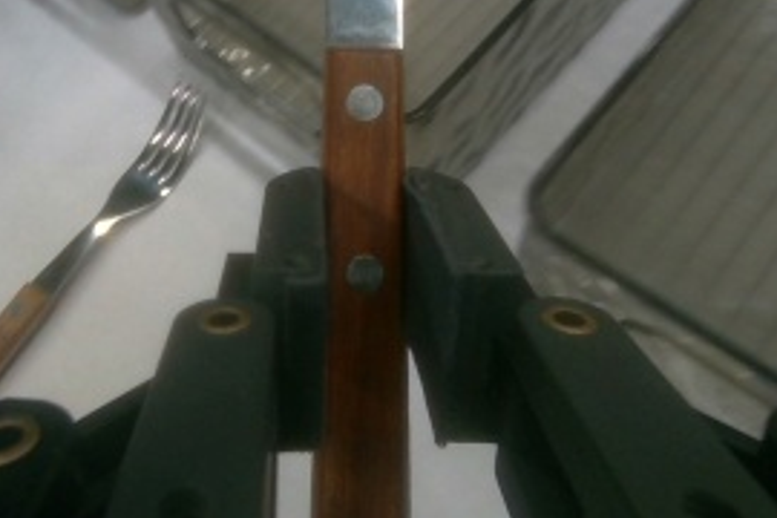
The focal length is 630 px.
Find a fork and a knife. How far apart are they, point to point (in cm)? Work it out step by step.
Fork: pixel (148, 182), depth: about 26.2 cm
Knife: pixel (361, 467), depth: about 8.5 cm
Gap across the image: about 8.2 cm
Depth gap = 26.2 - 8.5 = 17.7 cm
Straight-line distance = sqrt(gap across the image^2 + depth gap^2) = sqrt(8.2^2 + 17.7^2) = 19.5 cm
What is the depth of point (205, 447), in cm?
5.0
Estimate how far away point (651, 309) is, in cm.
19.6
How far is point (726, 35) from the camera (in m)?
0.24
